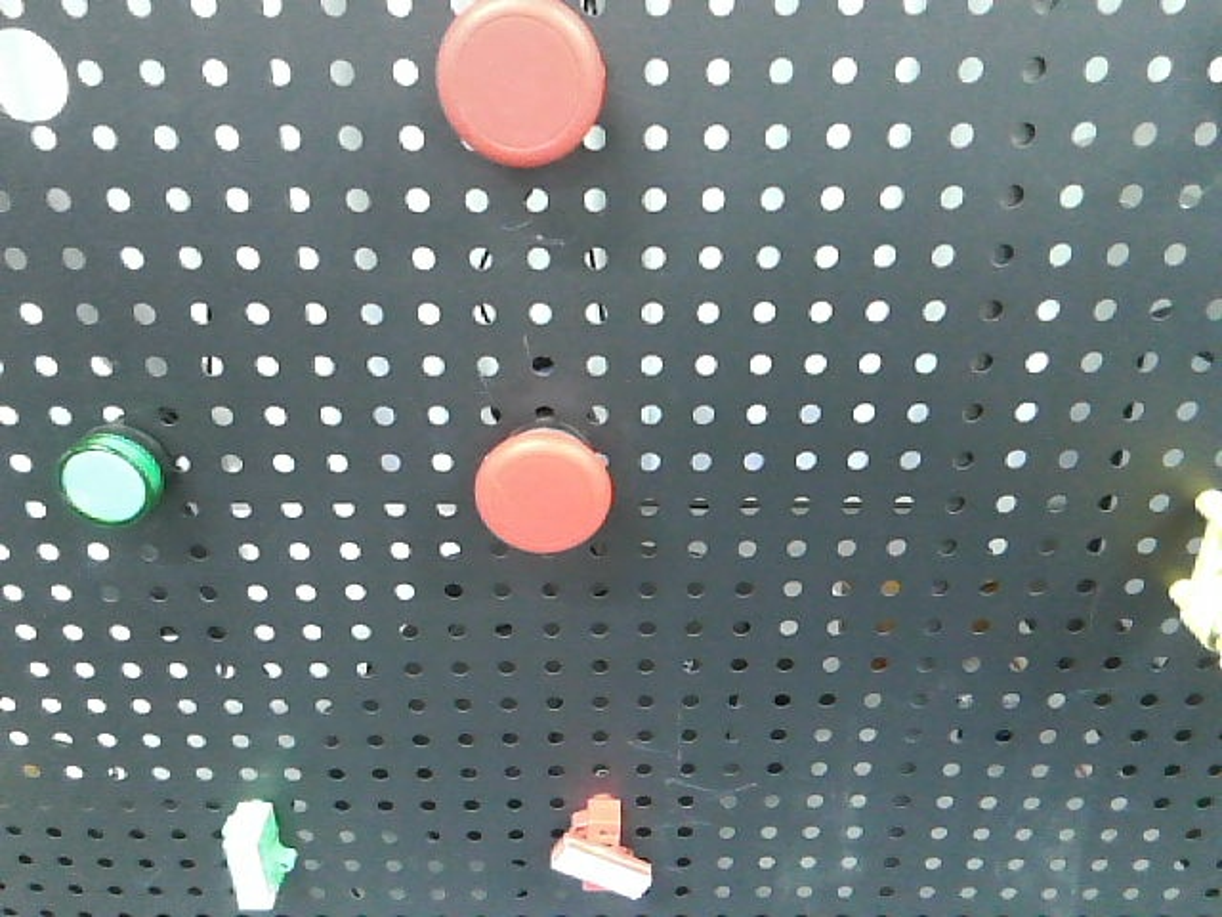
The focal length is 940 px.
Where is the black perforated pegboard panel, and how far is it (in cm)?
(272, 312), 26.3 cm
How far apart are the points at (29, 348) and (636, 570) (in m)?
0.19
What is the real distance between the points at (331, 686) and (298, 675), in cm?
1.2
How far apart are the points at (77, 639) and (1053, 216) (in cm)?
33.0
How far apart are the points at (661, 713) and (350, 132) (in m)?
0.21
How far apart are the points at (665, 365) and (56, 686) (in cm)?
23.8
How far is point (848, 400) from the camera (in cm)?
27.6
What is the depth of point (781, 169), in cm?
24.8
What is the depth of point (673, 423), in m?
0.28
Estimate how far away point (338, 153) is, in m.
0.25
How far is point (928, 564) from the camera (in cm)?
30.3
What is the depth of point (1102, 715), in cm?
33.0
